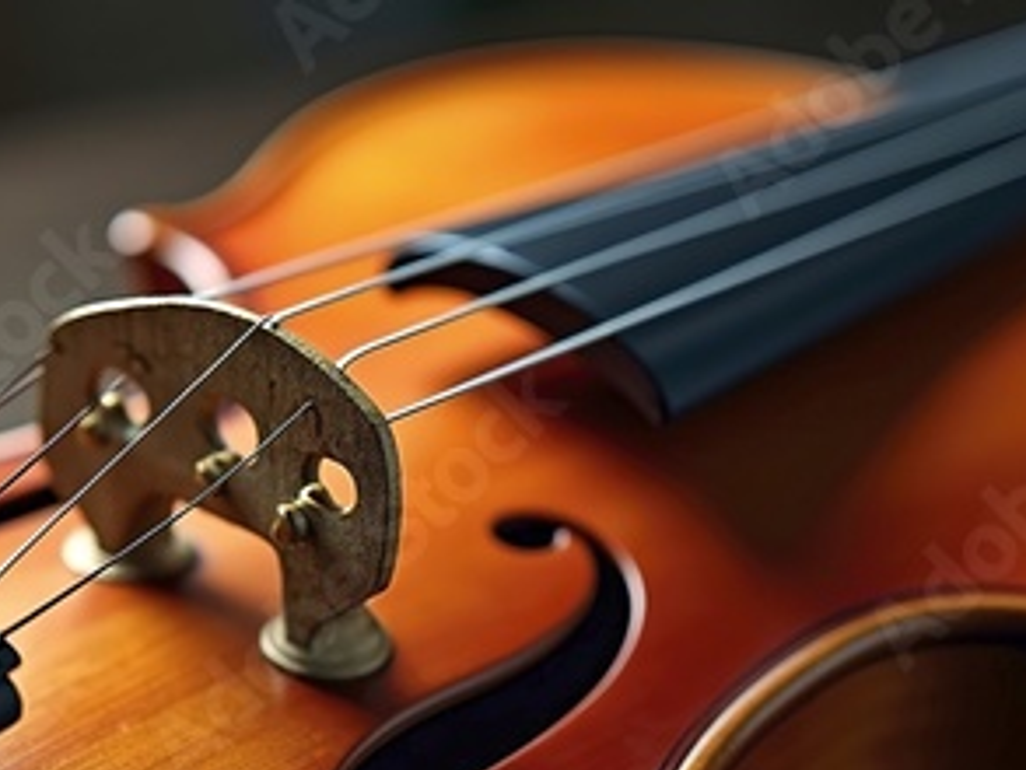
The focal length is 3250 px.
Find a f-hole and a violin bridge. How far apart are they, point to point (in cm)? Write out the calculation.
F-hole: at (467, 757), depth ~ 30.8 cm
Violin bridge: at (201, 453), depth ~ 30.9 cm
Difference in the image plane ~ 3.8 cm
Depth difference = 30.9 - 30.8 = 0.1 cm
Straight-line distance = sqrt(difference in the image plane**2 + depth difference**2) = sqrt(3.8**2 + 0.1**2) = 3.8 cm
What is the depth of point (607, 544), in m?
0.337
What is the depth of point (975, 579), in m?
0.338
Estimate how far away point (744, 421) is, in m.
0.362
